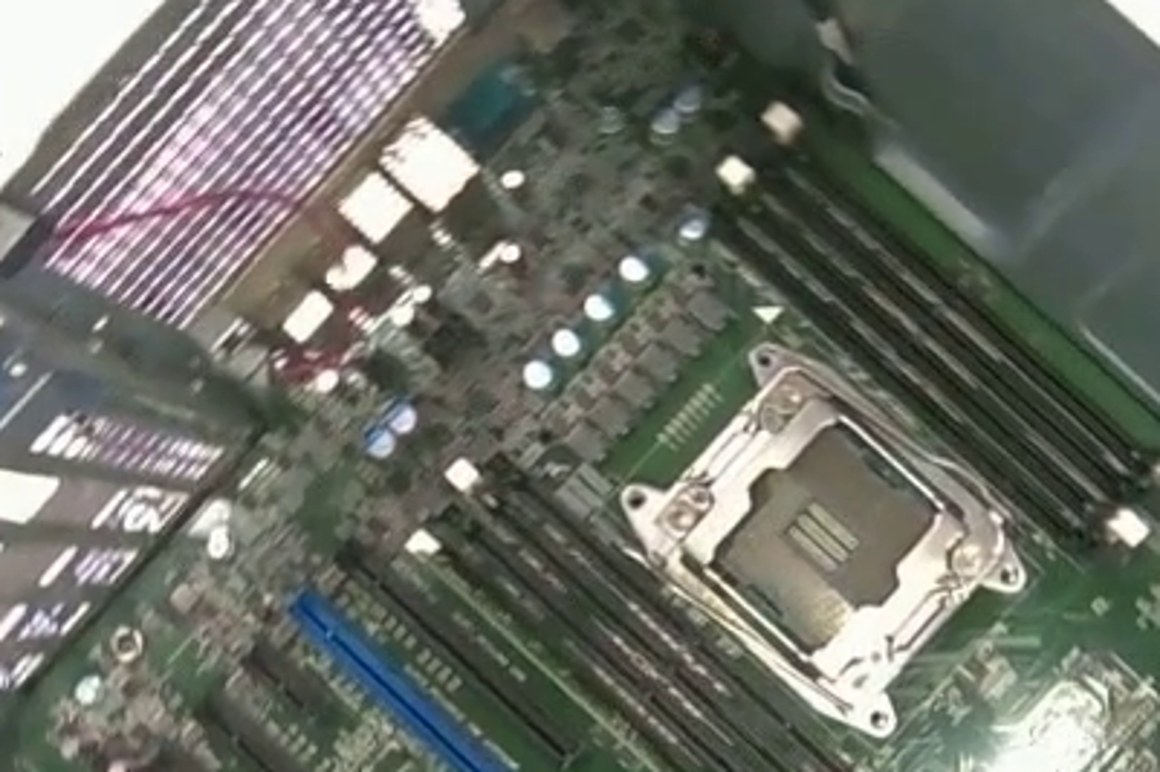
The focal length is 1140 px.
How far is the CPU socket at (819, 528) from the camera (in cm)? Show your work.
Physical size ≈ 8.3 cm
Edge pixels: (718, 436), (935, 632)
Size in pixels = sqrt((935 - 718)^2 + (632 - 436)^2) = 292 px
Depth = focal length * physical size / size in pixels = 1140 * 8.3 / 292 = 32.4 cm
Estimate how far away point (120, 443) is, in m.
0.273
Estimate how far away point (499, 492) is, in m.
0.331
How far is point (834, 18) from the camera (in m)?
0.285
